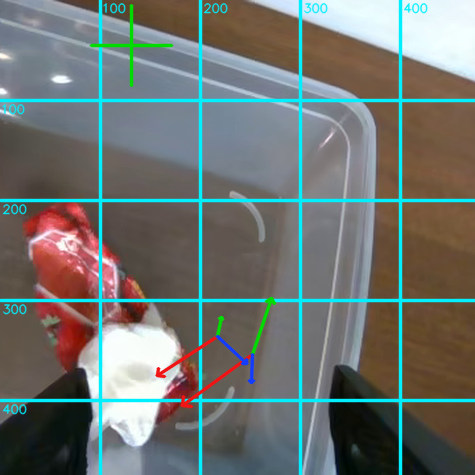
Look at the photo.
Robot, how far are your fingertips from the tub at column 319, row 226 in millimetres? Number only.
134
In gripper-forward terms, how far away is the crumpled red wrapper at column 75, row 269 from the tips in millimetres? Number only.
107
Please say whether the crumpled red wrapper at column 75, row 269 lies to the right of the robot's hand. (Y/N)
N
